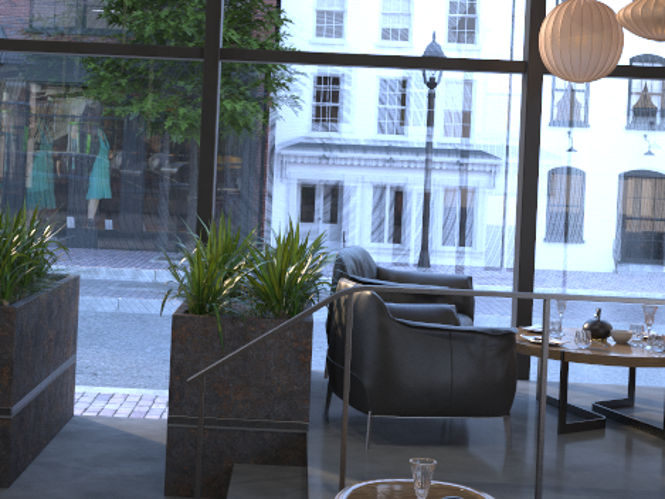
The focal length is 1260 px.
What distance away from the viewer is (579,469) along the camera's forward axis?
578cm

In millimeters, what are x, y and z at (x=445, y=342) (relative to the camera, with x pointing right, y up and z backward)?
(529, -432, -5977)

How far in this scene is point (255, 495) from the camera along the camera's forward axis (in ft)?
18.8

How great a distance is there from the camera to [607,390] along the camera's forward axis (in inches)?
312

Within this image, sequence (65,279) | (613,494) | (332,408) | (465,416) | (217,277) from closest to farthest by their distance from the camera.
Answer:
(613,494)
(465,416)
(217,277)
(332,408)
(65,279)

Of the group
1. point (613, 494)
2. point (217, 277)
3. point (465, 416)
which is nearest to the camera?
point (613, 494)

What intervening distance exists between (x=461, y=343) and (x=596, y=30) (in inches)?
81.0

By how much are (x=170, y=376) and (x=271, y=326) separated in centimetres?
56

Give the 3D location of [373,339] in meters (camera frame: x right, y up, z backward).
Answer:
(0.19, -0.42, -5.97)

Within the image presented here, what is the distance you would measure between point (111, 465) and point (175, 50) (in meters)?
2.71

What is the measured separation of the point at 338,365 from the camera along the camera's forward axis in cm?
625

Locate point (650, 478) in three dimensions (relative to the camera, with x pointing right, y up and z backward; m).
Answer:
(1.39, -1.00, -5.69)

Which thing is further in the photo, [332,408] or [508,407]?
[332,408]

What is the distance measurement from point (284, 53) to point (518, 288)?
6.95 feet

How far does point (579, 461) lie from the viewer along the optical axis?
19.5 feet

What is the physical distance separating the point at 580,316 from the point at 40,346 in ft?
41.2

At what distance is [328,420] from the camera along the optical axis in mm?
6563

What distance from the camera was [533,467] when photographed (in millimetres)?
5784

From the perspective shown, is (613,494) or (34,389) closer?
(613,494)

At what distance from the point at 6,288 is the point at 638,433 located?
333 centimetres

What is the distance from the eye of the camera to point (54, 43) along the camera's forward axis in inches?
314

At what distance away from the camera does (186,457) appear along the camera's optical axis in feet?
20.6

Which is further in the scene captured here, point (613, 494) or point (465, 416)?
point (465, 416)
